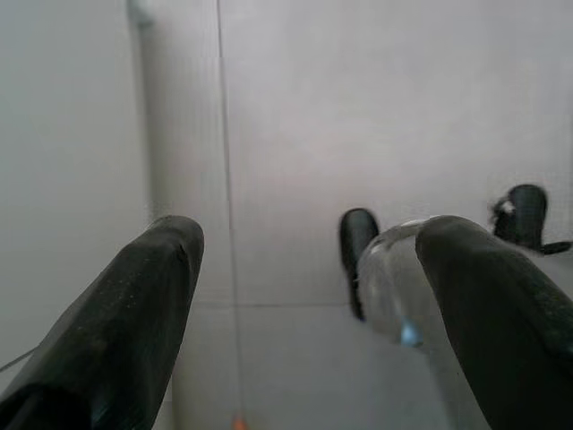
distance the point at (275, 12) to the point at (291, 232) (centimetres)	36.8
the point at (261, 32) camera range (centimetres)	60.4
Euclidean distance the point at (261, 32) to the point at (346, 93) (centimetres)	17.4
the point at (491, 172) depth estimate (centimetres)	60.7
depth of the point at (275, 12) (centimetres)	59.9
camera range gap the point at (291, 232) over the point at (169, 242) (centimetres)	56.7
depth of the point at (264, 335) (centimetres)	67.0
